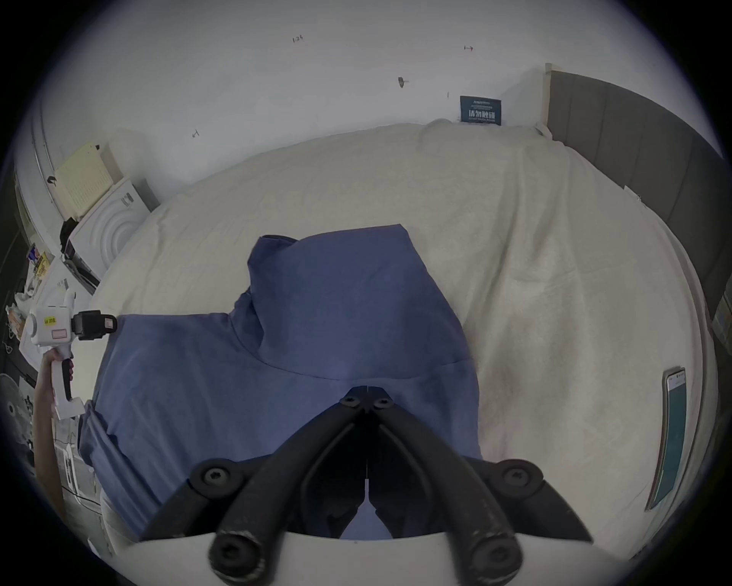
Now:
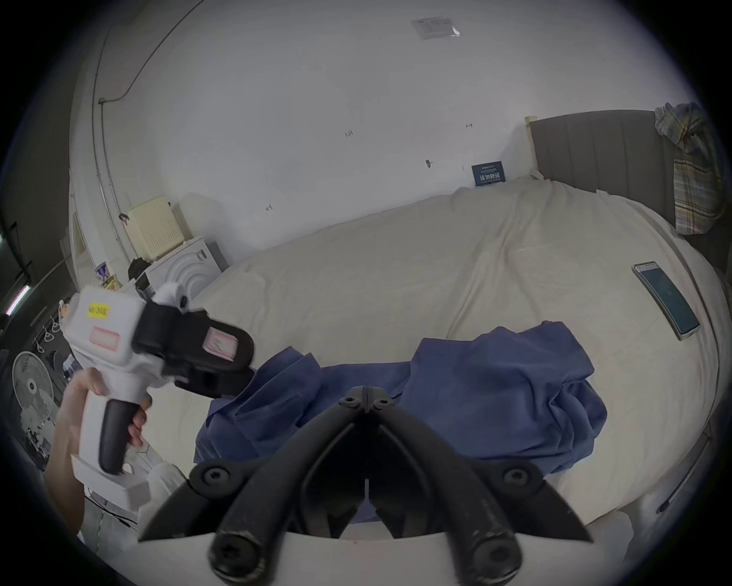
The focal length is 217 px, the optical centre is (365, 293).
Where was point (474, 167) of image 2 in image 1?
[463, 98]
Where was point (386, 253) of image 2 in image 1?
[286, 222]
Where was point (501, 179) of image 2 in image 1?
[496, 121]
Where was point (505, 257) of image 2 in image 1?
[496, 300]
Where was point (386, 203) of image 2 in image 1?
[336, 126]
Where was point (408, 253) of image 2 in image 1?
[315, 229]
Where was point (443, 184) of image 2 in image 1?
[417, 111]
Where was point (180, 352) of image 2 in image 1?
moved
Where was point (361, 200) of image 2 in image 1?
[305, 120]
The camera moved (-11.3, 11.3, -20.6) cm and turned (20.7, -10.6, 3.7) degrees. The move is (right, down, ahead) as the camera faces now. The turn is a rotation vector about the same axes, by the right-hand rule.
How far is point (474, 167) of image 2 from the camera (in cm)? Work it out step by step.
Match in image 1: (463, 98)
Lens distortion: too large to triangulate
Depth ≈ 92.0 cm
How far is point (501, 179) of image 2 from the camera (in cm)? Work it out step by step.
Match in image 1: (496, 121)
Lens distortion: too large to triangulate
Depth ≈ 91.1 cm
